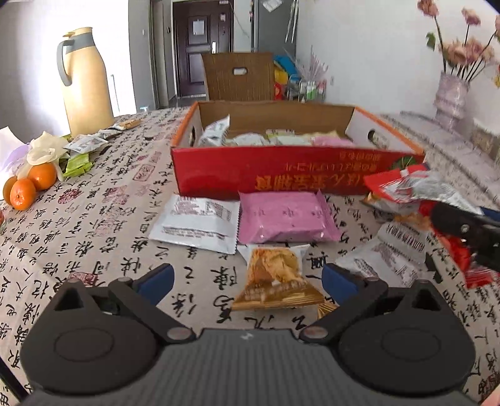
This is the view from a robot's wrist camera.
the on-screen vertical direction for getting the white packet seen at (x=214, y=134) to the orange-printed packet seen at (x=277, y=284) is down
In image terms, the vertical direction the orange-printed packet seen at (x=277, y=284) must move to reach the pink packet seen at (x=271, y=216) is up.
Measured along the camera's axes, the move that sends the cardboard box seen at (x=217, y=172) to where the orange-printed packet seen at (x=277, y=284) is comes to 5.1 cm right, 8.8 cm down and 9.1 cm back.
